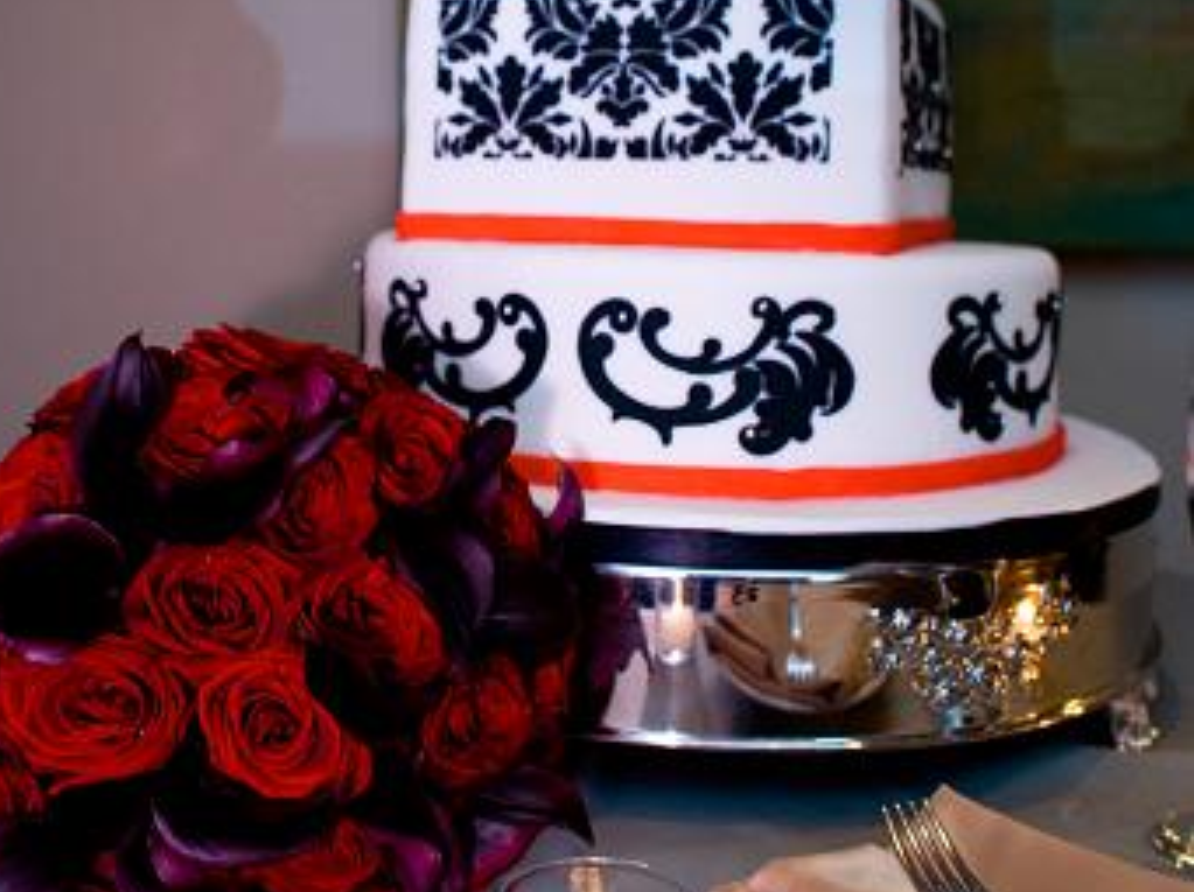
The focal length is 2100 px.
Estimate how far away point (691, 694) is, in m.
0.852
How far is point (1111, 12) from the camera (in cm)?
143.4
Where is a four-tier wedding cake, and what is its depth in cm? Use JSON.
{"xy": [712, 5], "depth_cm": 100.2}
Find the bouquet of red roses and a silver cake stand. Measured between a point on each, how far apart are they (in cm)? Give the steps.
Bouquet of red roses: at (257, 659), depth ≈ 72.3 cm
Silver cake stand: at (894, 610), depth ≈ 85.5 cm
Offset in the image plane ≈ 24.7 cm
Depth offset = 85.5 - 72.3 = 13.2 cm
Total distance = √(offset in the image plane² + depth offset²) = √(24.7² + 13.2²) = 28.0 cm
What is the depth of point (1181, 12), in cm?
141.4
